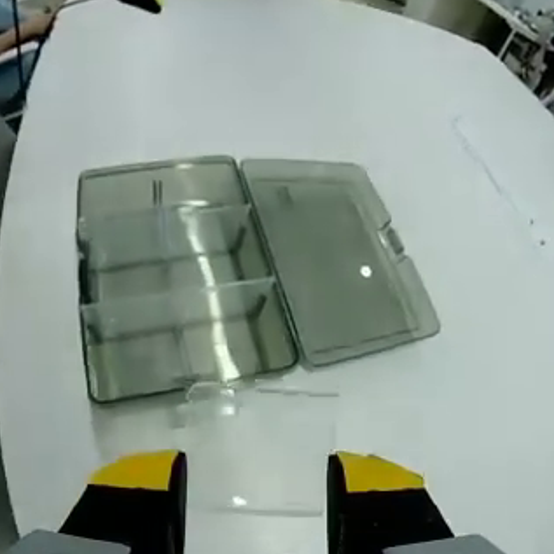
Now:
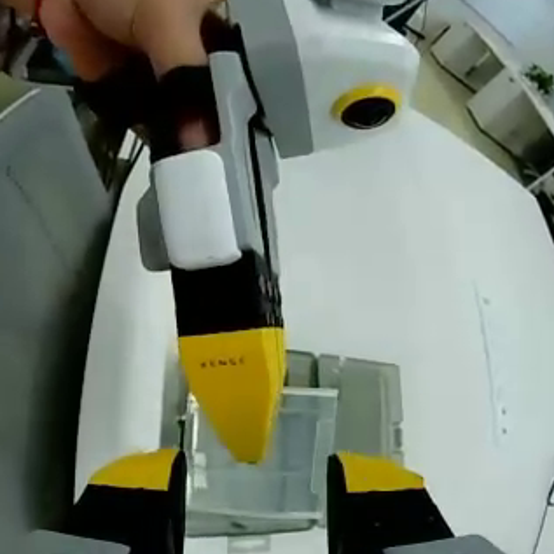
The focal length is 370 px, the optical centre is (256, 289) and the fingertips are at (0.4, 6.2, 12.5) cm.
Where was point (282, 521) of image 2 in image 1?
[258, 369]
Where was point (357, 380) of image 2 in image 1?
[316, 202]
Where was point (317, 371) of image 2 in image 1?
[245, 181]
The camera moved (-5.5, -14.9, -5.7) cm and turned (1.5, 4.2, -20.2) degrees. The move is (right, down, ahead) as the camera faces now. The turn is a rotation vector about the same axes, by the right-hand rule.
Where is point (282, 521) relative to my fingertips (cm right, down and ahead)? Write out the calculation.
In image 1: (258, 369)
Lens distortion: too large to triangulate
Depth by eye ≈ 26.9 cm
Right of the camera ≈ 2.2 cm
Down from the camera ≈ 19.7 cm
From the fingertips = (right, down, depth) - fingertips = (2.2, 19.7, 26.9) - (0.4, 6.2, 12.5) = (1.8, 13.5, 14.4) cm
Is that point where the fingertips would close? no
